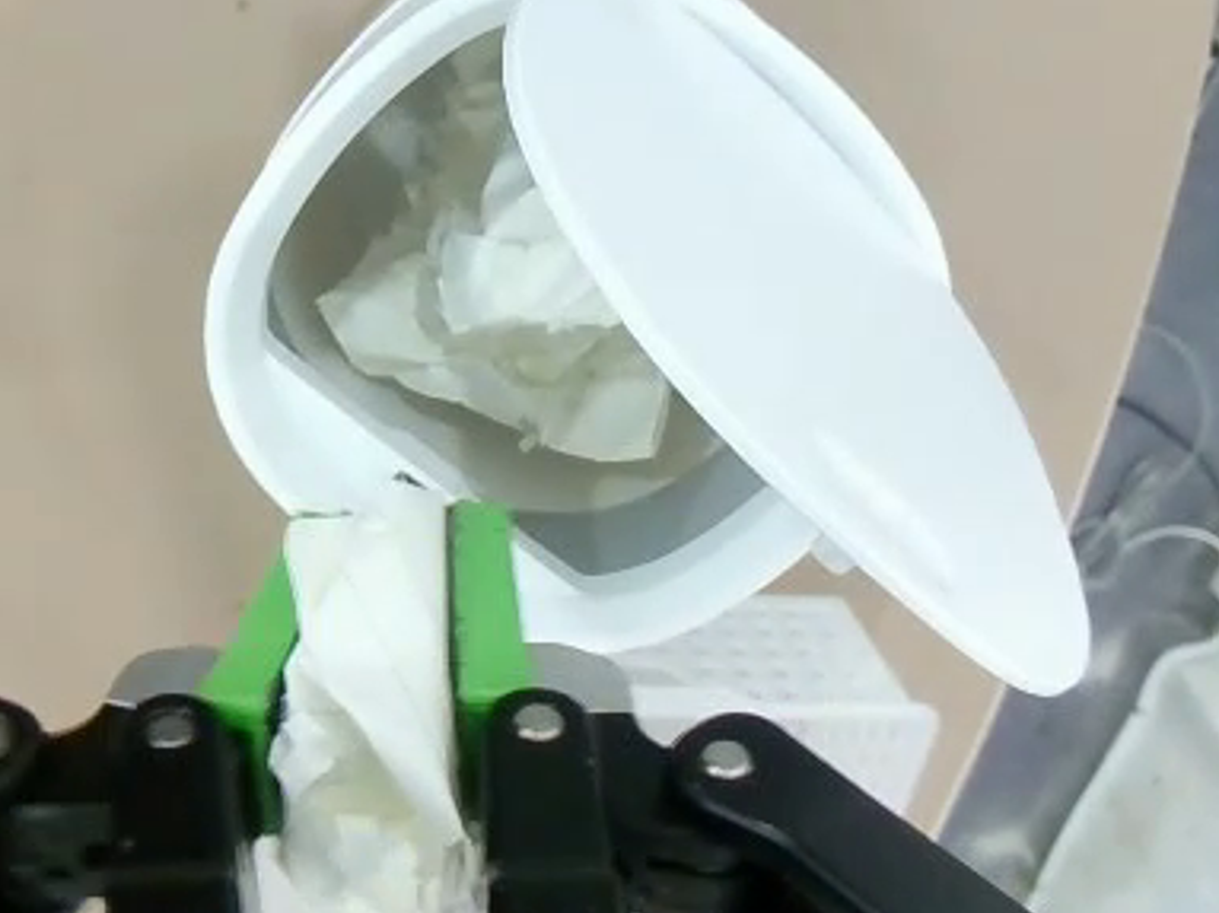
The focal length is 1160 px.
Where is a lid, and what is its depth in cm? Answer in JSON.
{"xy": [736, 246], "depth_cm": 12.6}
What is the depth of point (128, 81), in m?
0.33
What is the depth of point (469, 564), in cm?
13.3
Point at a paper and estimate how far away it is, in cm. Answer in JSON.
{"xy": [377, 857], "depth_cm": 10.9}
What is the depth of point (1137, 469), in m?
1.38
